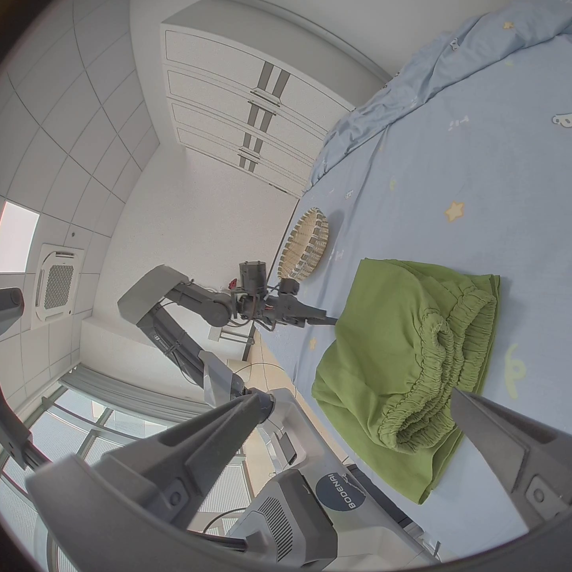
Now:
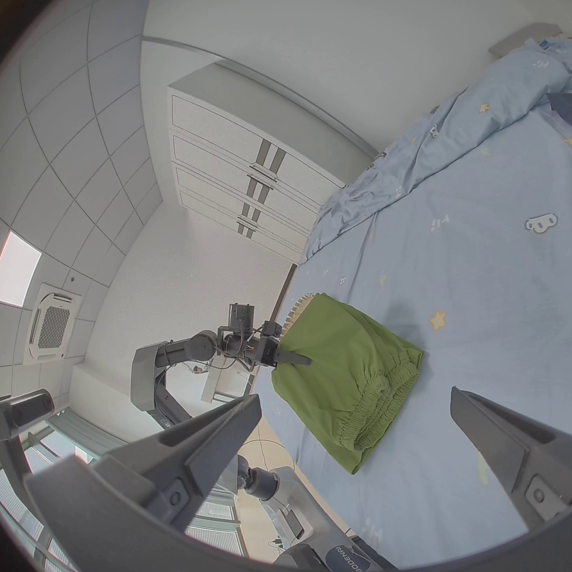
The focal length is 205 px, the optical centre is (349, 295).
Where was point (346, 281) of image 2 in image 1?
[352, 194]
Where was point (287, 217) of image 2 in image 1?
[292, 146]
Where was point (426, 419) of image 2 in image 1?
hidden
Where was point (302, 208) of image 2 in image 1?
[307, 135]
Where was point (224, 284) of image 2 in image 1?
[227, 222]
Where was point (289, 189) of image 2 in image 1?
[294, 115]
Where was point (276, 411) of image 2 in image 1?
[277, 334]
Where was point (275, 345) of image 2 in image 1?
moved
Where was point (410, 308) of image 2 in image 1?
[422, 205]
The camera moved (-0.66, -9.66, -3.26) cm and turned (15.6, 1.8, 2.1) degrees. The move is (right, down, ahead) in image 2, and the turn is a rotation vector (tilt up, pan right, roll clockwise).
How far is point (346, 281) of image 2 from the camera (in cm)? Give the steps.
Same point in image 1: (352, 194)
Lens distortion: too large to triangulate
Depth by eye ~ 71.9 cm
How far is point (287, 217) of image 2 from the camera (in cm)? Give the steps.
Same point in image 1: (292, 146)
Lens distortion: too large to triangulate
Depth by eye ~ 185.0 cm
